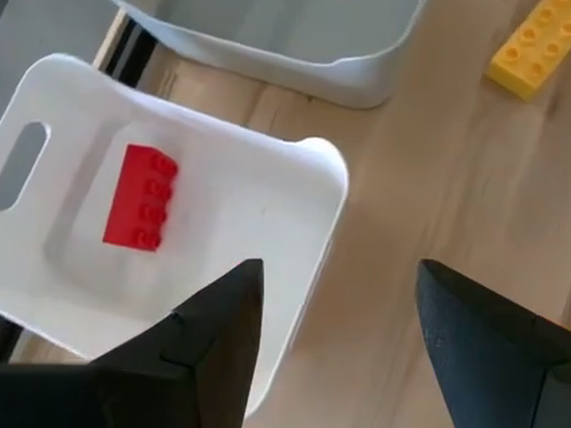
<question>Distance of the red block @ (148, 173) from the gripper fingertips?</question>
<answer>Approx. 198 millimeters.</answer>
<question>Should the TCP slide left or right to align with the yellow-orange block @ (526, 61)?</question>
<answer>Right.</answer>
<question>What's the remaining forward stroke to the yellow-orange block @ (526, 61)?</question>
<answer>Approx. 173 millimeters.</answer>
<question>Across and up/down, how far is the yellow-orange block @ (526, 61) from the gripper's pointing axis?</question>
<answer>Right: 118 millimeters, then up: 49 millimeters.</answer>
